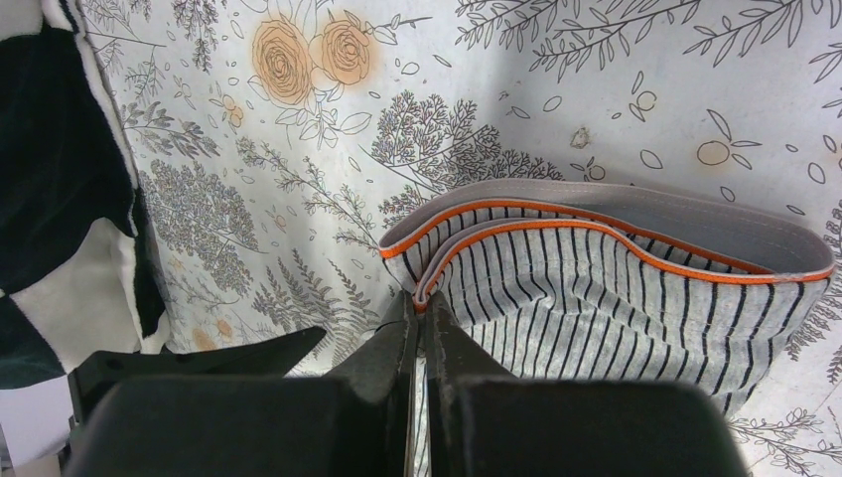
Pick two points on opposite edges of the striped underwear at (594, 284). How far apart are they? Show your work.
Real span ≈ 12.9 cm
Opposite edges: (381, 245), (801, 323)
Span in the image = √((801 − 381)² + (323 − 245)²) = 427 px
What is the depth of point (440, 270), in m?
0.144
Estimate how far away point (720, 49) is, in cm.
12.2
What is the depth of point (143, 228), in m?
0.353
